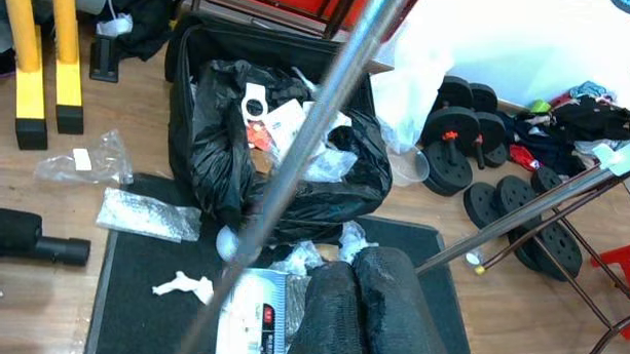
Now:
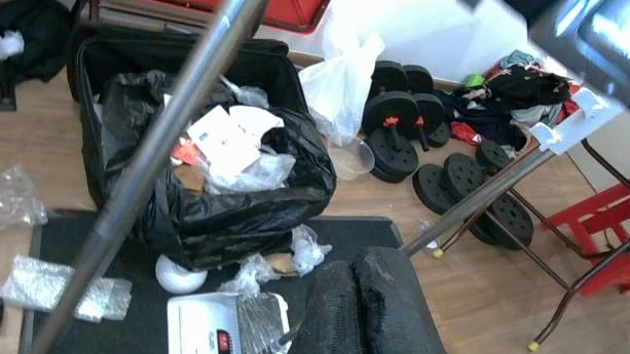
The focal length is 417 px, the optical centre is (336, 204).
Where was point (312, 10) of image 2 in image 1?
[391, 21]
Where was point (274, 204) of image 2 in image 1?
[332, 196]
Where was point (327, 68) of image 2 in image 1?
[395, 77]
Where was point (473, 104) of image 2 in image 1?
[535, 129]
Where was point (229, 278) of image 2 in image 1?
[281, 258]
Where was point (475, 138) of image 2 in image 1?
[533, 163]
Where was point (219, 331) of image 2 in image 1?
[265, 305]
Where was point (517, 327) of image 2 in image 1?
out of view
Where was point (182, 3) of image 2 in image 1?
[271, 2]
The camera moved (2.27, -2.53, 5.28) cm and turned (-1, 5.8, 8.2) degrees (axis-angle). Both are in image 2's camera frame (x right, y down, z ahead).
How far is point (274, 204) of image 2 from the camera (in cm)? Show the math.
Same point in image 1: (332, 196)
Lens distortion: small
With the camera's turn undone = (332, 196) rotated by (1, -5.8, -8.2) degrees = (288, 192)
Disparity in x = 288 - 274 = 14 px
Pixels from centre = 288 - 336 = -48 px
Depth = (focal length * move right - pixels from centre * move ahead) / disparity = (417 * 2.27 - (-48) * 5.28) / 14 = (946.59 - (-253.44)) / 14 = 1200.03 / 14 = 85.7 cm
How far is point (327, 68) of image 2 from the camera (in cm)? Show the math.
Same point in image 1: (395, 77)
Lens distortion: small
With the camera's turn undone = (395, 77) rotated by (1, -5.8, -8.2) degrees = (334, 66)
Disparity in x = 334 - 327 = 7 px, too small to triangulate
Estimated depth ~ 121.5 cm
